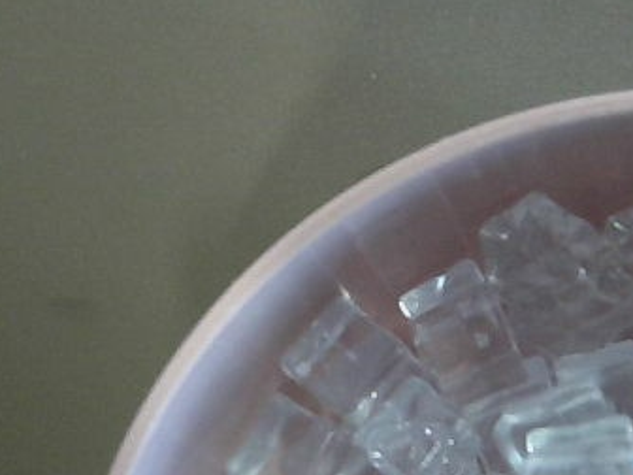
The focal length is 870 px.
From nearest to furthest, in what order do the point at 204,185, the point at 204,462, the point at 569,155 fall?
the point at 569,155
the point at 204,462
the point at 204,185

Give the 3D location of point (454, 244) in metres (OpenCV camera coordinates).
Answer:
(0.029, 0.001, 0.181)

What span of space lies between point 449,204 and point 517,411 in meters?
0.048

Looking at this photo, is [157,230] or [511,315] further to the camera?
[157,230]

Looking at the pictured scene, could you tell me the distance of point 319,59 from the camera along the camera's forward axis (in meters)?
0.238

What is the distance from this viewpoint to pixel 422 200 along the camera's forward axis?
153 millimetres

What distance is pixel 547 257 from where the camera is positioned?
0.600ft

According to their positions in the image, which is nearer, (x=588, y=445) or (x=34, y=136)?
(x=588, y=445)

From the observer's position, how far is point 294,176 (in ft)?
0.782

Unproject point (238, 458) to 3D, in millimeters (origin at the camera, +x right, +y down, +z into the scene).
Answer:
(-17, 48, 186)

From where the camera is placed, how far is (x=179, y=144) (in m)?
0.242

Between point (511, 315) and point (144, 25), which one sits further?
point (144, 25)

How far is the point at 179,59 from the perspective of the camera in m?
0.242

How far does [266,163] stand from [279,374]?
0.074 meters

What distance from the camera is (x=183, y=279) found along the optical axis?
0.791ft

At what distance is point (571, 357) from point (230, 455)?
0.077m

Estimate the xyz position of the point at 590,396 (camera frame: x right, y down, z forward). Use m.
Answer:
(0.056, 0.032, 0.173)

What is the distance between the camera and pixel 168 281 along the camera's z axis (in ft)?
0.792

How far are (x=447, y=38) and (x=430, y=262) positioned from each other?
0.078m

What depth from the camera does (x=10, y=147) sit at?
247mm

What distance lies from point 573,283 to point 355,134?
0.079 meters

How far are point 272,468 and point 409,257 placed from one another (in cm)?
5.5

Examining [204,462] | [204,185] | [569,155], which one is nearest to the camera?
[569,155]
